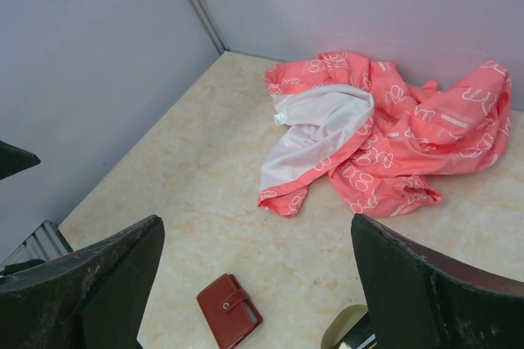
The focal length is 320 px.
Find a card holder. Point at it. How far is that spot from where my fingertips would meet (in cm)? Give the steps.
Where the fingertips would meet: pixel (257, 220), depth: about 14.9 cm
Card holder: pixel (232, 315), depth: about 49.3 cm
Forward = object depth - fingertip depth = 49.3 - 14.9 = 34.4 cm
Right of the fingertips: about -4.9 cm
Down from the fingertips: about 19.9 cm
Distance = sqrt(forward^2 + right^2 + down^2) = sqrt(34.4^2 + (-4.9)^2 + 19.9^2) = 40.0 cm
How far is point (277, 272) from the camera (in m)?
0.54
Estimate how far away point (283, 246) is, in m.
0.56
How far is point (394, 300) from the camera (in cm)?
10.1
